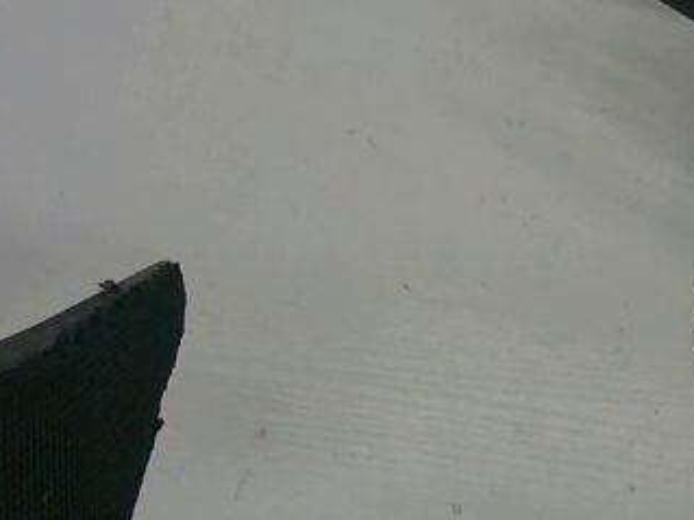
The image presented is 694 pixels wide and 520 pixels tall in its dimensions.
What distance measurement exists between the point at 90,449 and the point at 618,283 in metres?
0.36

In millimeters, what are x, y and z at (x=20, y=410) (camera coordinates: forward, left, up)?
(103, 36, -16)

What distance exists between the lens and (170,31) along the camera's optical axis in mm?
444

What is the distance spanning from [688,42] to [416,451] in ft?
0.99

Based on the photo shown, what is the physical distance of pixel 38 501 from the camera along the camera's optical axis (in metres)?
0.11

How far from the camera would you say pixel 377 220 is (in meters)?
0.43

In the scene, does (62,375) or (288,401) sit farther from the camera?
(288,401)

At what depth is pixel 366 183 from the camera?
16.99 inches

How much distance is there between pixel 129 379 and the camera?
0.13 meters

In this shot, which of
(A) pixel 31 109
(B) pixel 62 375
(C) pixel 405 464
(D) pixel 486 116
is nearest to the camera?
(B) pixel 62 375

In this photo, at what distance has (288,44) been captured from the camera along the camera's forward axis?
0.45m

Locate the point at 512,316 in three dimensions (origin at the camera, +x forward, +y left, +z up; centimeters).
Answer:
(42.0, -8.3, -2.8)

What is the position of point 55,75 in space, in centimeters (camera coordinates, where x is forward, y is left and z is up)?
(42.7, 13.9, 9.0)

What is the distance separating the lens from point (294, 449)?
38.7 centimetres

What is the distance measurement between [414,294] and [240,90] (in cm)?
13.7

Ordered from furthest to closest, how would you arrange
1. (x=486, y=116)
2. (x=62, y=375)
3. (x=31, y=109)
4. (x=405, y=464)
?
(x=486, y=116)
(x=31, y=109)
(x=405, y=464)
(x=62, y=375)

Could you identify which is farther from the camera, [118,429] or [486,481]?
[486,481]

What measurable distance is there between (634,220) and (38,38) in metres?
0.32

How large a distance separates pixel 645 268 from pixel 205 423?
233 mm

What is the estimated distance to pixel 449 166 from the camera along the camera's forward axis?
0.44m

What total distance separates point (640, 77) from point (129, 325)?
0.42 m

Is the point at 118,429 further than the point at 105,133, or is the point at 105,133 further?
the point at 105,133

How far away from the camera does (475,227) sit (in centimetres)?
43.3
